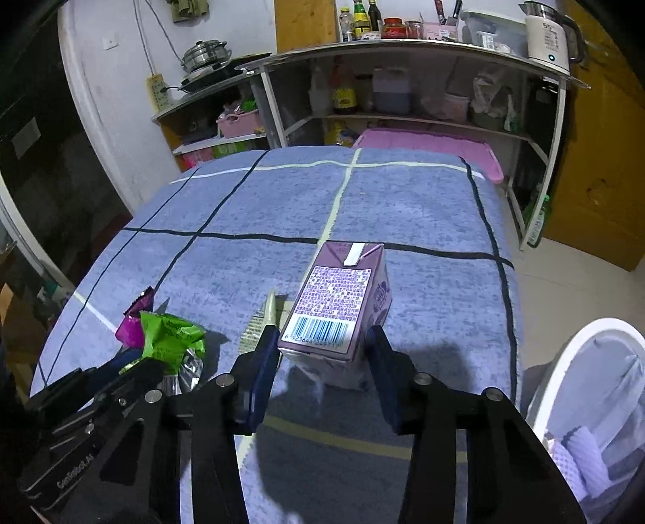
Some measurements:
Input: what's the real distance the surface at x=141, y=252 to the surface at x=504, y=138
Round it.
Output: The distance is about 138cm.
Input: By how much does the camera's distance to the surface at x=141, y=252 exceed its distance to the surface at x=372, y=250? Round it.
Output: It's 16cm farther away.
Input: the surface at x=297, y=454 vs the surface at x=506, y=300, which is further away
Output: The surface at x=506, y=300.
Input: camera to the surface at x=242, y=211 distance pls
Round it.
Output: Estimated at 29cm.
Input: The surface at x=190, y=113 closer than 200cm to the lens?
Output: Yes
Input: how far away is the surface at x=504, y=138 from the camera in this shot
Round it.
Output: Around 80cm.
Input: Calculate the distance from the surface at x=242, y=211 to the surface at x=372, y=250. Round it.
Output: It comes to 21cm.
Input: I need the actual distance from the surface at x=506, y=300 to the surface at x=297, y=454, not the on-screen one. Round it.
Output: Just about 18cm.
